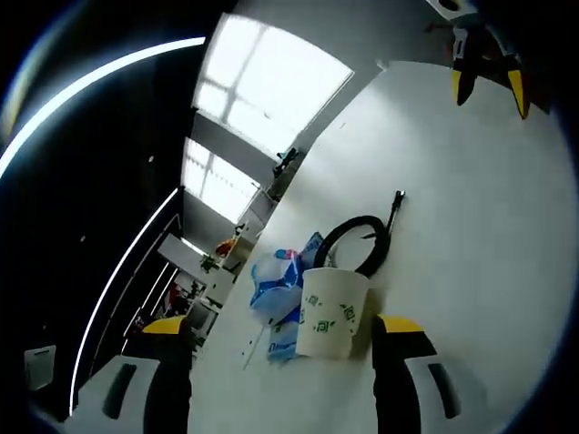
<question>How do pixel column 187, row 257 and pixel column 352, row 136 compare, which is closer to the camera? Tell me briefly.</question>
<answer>Looks like pixel column 352, row 136.</answer>
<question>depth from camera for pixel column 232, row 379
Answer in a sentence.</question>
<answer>Pixel column 232, row 379 sits about 300 mm away.</answer>
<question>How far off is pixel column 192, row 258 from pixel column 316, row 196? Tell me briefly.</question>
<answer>~5248 mm</answer>
